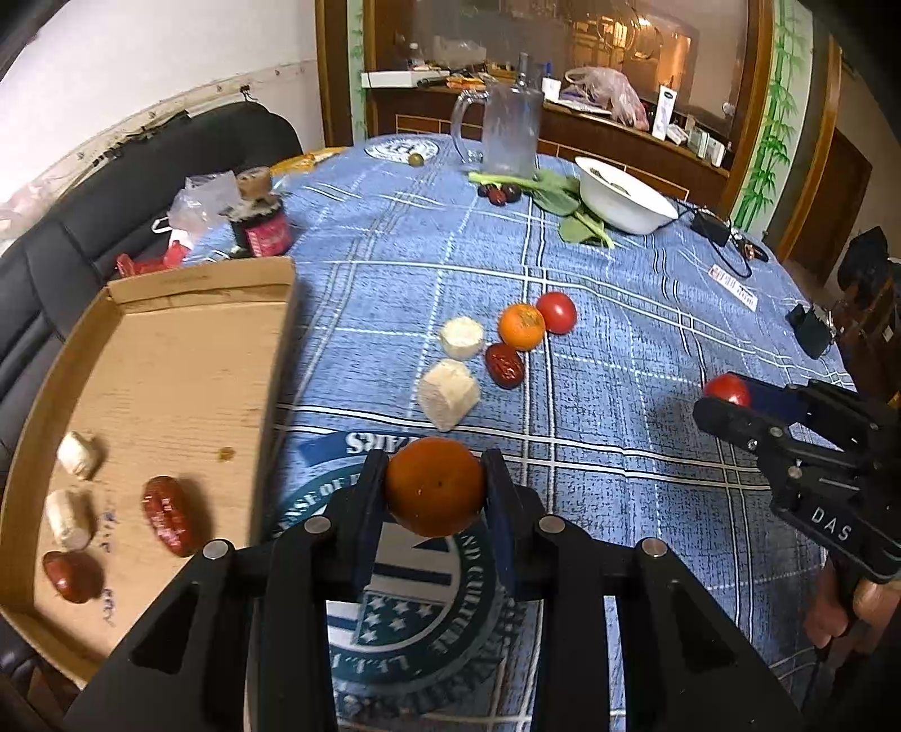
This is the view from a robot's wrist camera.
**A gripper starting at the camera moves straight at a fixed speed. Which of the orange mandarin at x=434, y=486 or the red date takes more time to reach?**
the red date

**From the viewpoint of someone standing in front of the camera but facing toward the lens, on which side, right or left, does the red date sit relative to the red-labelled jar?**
left

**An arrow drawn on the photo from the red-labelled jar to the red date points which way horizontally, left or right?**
right

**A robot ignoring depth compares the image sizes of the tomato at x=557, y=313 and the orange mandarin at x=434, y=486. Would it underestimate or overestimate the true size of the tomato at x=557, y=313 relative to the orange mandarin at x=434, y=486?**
underestimate

